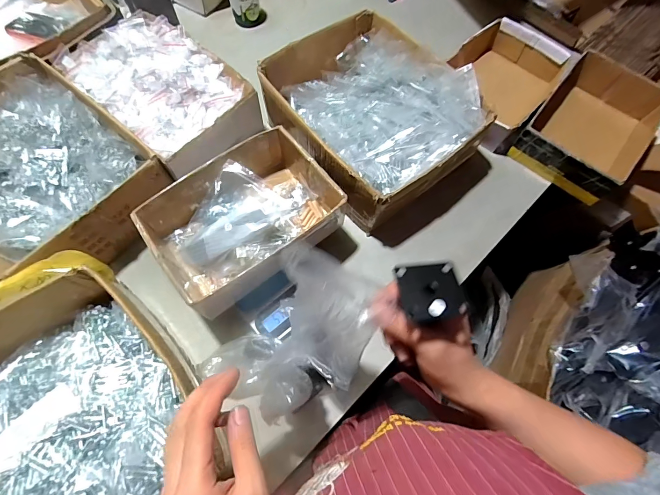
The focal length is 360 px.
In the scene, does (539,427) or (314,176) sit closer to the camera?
(539,427)

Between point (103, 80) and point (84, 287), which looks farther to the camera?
point (103, 80)

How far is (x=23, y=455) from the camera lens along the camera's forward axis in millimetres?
379

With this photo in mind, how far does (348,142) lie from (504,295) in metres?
0.567

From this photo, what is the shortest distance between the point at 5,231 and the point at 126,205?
0.166 meters

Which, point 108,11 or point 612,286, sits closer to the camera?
point 612,286

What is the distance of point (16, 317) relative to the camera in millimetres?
452

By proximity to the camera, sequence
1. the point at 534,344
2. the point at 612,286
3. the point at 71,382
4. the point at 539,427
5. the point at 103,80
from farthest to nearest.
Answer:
1. the point at 534,344
2. the point at 103,80
3. the point at 612,286
4. the point at 71,382
5. the point at 539,427

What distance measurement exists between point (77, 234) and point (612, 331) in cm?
77.7

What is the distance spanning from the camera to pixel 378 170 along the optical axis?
1.767ft

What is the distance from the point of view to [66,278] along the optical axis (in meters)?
0.445

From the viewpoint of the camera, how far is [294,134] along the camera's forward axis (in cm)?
57.2

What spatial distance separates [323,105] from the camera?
0.611 meters

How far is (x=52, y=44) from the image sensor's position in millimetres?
569

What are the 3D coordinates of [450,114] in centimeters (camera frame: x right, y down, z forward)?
(18.9, -20.8, 55.5)

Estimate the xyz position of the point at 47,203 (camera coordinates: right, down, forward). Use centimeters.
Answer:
(-43.2, -6.8, 54.1)

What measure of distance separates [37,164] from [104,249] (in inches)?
6.89

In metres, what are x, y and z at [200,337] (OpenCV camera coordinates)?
(-0.194, 0.134, 0.537)

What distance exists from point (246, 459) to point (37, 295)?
1.184ft

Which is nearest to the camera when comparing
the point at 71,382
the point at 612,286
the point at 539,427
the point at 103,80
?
the point at 539,427

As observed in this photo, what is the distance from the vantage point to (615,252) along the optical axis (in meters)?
0.601

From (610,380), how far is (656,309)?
0.122m

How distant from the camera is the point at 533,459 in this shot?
267 millimetres
